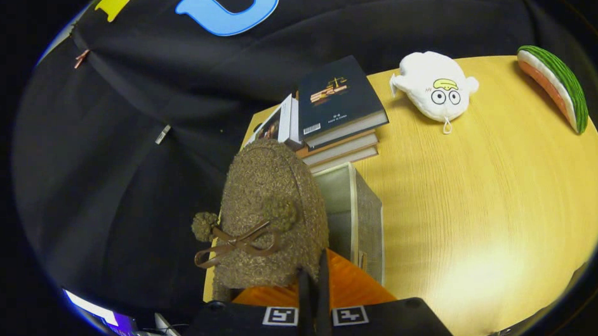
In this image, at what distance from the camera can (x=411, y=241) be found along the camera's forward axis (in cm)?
29.2

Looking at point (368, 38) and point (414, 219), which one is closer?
point (414, 219)

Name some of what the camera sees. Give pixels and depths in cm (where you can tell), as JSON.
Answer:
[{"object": "watermelon-slice toy", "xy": [555, 89]}, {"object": "wooden table", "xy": [477, 199], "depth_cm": 25.5}, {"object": "brown fuzzy shoe", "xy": [269, 212]}, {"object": "white plush toy", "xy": [435, 91], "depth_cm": 31.3}, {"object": "grey fabric storage box", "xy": [367, 215]}]

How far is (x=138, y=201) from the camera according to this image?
700mm

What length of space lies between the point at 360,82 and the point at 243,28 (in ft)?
1.56

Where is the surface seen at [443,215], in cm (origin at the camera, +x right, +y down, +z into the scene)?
(24.2, 9.4, 28.2)

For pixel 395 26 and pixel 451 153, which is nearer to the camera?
pixel 451 153

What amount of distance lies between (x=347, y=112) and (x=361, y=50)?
40.8cm

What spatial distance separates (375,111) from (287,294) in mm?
328

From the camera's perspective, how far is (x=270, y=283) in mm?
97

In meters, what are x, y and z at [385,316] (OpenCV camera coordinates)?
(0.031, 0.064, 0.054)

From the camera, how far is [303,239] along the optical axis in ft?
0.38

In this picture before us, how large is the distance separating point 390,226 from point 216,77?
0.81 meters

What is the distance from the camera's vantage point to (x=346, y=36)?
0.53m

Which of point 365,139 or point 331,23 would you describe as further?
point 331,23

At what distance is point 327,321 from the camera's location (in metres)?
0.06

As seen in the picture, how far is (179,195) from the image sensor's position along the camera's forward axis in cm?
86.3

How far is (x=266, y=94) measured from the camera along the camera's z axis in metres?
0.77
